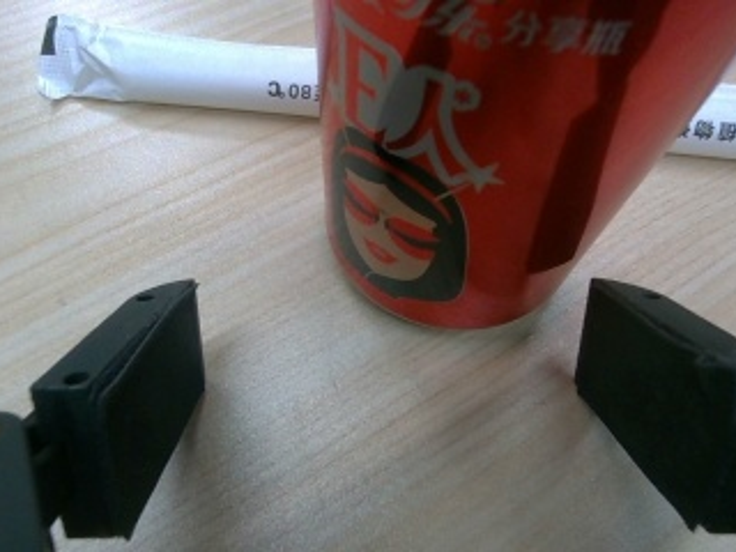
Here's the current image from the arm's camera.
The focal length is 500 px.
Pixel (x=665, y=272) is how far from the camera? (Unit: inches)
4.7 in.
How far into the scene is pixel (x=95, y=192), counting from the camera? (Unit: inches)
4.9 in.
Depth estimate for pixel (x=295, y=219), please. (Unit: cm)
12.3 cm.
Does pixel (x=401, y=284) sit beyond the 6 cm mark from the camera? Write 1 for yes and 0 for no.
1
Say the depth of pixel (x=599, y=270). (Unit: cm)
12.0 cm.
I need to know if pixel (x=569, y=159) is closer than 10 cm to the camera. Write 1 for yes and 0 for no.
1
